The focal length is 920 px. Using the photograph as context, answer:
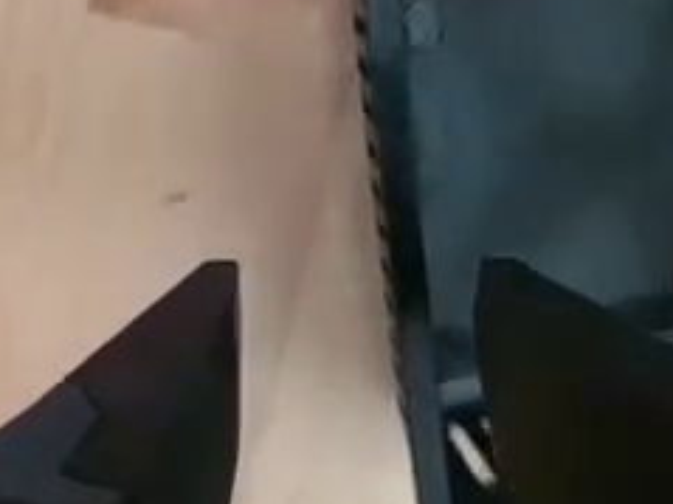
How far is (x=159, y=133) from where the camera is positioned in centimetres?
15.3

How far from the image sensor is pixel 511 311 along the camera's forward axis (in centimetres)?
9.8

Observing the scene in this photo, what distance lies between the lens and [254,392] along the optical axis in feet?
0.564

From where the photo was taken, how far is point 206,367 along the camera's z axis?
84mm

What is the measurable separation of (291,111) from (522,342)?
0.253 ft

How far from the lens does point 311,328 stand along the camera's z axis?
0.171 meters

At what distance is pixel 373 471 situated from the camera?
184 mm

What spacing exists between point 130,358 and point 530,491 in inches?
1.66

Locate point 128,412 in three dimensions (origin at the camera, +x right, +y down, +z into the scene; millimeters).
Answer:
(-16, 12, 71)

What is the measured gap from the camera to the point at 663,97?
17.4 cm

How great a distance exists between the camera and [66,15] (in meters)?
0.143

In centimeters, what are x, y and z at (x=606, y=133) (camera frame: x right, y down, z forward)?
(5.0, -2.2, 17.3)

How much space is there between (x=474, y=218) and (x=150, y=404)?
107mm

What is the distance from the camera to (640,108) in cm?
17.4

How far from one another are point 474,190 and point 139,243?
0.061 metres

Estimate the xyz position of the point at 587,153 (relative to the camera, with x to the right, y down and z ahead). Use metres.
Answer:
(0.046, -0.019, 0.173)

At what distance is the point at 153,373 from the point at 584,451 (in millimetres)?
38

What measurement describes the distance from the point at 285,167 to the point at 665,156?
0.239 ft
